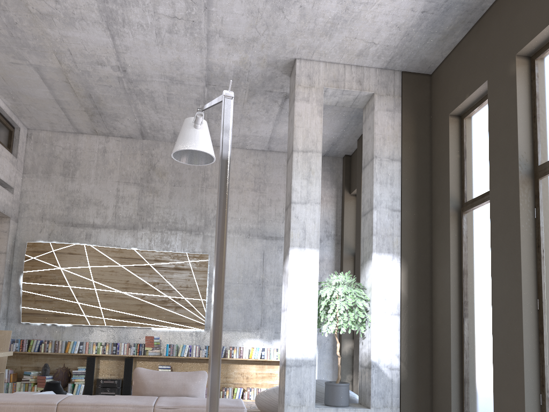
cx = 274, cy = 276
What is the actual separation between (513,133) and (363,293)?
2619 millimetres

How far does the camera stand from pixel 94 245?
8998 mm

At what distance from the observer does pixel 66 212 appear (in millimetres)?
9201

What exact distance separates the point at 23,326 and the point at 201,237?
3730mm

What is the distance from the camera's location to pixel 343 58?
21.4 feet

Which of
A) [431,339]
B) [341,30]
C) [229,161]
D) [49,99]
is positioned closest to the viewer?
[229,161]

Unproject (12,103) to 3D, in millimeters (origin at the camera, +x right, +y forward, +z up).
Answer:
(-4608, 8255, 3037)

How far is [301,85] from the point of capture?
6545 mm

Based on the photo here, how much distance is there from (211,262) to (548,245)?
6.30 meters

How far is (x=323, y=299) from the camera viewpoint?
21.2 feet

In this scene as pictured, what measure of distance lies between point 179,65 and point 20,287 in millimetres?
5180

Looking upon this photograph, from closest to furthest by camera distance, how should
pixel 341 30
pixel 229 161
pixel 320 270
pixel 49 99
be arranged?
pixel 229 161
pixel 341 30
pixel 49 99
pixel 320 270

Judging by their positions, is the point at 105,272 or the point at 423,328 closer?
the point at 423,328

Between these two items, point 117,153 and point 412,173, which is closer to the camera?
point 412,173

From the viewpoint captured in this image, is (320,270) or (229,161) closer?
(229,161)

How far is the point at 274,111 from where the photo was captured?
817 cm

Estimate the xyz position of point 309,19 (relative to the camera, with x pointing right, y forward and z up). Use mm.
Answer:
(423, 5753, 3153)

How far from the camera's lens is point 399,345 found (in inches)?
248

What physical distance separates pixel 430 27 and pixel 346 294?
11.4ft

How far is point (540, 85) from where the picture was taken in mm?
4788

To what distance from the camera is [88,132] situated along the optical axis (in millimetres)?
9360

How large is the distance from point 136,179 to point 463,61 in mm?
6301

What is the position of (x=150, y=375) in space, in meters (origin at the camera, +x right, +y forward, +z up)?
(-0.93, 3.52, -0.74)
